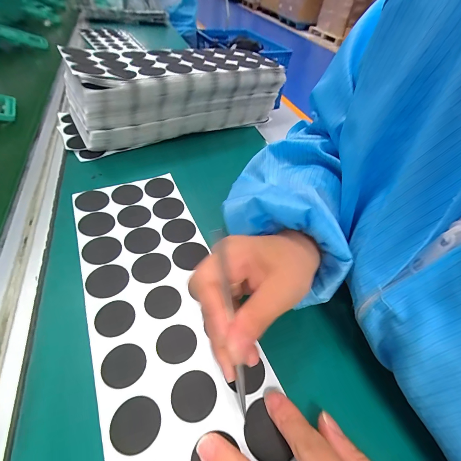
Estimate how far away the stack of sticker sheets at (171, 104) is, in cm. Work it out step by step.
Edges: (66, 96), (276, 100)
True size ≈ 32.4 cm
Size in the image = sqrt((276 - 66)^2 + (100 - 96)^2) = 210 px
Focal length ≈ 270 px
Depth = focal length * true size / size in the image = 270 * 32.4 / 210 = 41.7 cm
